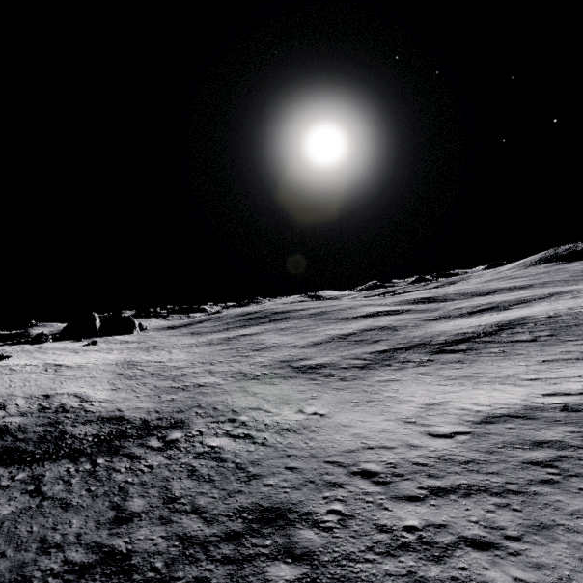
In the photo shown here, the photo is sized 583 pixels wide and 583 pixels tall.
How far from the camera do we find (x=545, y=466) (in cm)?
1158

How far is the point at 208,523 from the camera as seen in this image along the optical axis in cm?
1168

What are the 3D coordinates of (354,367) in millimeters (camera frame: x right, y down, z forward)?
(6331, 7732, 30828)

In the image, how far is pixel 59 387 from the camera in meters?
31.3

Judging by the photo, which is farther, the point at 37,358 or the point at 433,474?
the point at 37,358

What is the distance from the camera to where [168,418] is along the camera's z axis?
2289cm

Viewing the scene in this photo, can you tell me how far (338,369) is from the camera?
30782 mm

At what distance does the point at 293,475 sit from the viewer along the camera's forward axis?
1383 cm

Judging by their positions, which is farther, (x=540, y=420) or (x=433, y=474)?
(x=540, y=420)

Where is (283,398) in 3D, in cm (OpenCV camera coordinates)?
(-65, 856, 2430)

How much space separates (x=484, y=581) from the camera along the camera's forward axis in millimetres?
7707

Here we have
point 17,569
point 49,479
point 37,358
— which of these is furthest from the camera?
point 37,358

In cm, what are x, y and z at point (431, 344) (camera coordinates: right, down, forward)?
(1553, 598, 3414)

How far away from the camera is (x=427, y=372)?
25860mm

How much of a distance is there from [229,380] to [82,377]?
18.3 meters

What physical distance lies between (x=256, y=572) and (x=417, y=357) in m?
25.2

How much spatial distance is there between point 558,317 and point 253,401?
33.2 m

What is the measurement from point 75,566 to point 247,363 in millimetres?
27193

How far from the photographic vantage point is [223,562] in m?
9.82

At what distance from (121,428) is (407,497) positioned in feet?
65.5

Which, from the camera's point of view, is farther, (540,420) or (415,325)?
(415,325)

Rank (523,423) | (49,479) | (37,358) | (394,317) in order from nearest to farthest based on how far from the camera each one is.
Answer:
(523,423) → (49,479) → (37,358) → (394,317)

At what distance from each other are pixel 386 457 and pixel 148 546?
1018cm
